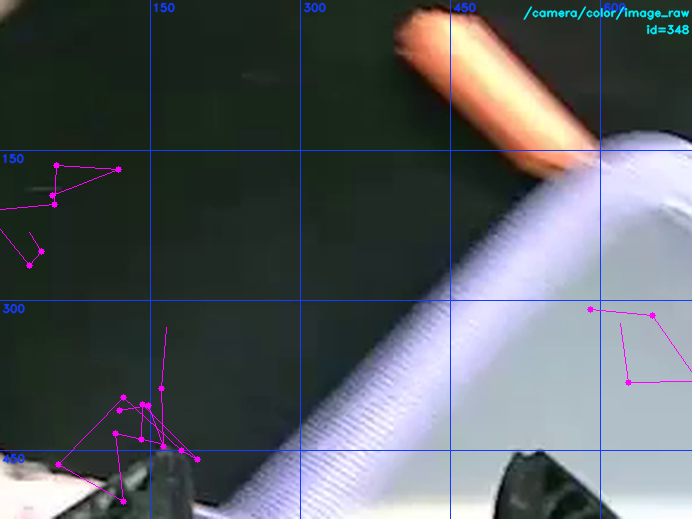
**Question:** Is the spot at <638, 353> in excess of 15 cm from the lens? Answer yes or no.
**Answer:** yes

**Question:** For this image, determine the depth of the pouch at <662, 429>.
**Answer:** 25.1 cm

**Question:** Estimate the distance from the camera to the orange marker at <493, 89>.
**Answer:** 22.8 cm

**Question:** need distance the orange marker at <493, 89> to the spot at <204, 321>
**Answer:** 7.8 cm

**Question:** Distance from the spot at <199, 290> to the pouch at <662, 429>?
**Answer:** 11.1 cm

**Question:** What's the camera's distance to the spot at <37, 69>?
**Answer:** 22.2 cm

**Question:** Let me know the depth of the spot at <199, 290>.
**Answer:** 23.2 cm

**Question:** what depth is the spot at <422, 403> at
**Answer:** 23.0 cm

